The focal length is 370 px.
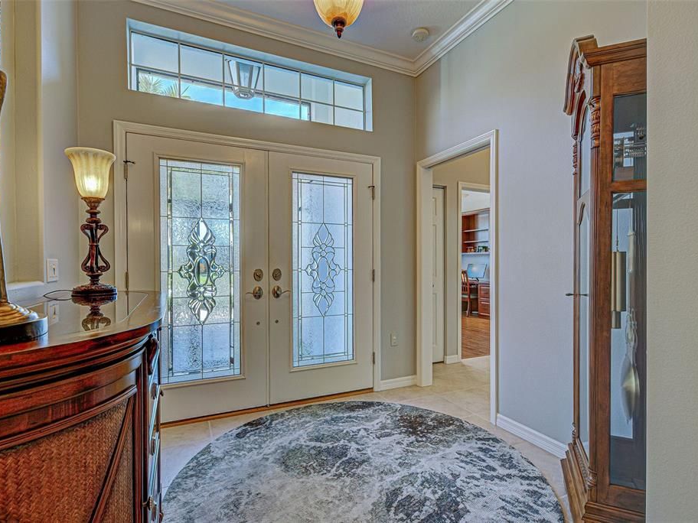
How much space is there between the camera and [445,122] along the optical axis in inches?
126

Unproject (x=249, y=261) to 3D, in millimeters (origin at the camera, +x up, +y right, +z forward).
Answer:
(4, -777, 2881)

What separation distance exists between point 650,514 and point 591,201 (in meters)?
1.12

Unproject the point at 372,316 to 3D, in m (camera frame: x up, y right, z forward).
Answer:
(-0.51, 0.21, 3.35)

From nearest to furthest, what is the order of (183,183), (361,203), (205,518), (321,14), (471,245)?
(205,518), (321,14), (183,183), (361,203), (471,245)

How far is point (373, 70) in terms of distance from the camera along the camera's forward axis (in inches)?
133

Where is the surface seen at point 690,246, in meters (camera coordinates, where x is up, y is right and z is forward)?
(0.04, 0.94, 1.01)

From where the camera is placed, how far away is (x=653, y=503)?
3.51 feet

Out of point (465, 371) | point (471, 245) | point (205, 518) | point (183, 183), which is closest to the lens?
point (205, 518)

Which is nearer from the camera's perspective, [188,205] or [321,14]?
[321,14]

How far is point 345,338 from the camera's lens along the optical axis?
3274 mm

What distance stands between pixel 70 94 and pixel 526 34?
2.92 m

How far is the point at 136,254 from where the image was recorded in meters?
2.56

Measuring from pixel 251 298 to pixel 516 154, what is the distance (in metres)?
2.20

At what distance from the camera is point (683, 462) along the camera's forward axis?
1.01 m

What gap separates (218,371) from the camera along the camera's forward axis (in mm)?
2809

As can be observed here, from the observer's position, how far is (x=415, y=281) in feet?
11.6

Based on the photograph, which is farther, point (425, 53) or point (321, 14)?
point (425, 53)

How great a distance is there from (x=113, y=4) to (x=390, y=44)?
6.85 feet

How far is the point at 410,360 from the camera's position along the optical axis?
354cm

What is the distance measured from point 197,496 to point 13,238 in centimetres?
147

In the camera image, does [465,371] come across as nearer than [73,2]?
No

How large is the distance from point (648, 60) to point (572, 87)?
80 centimetres
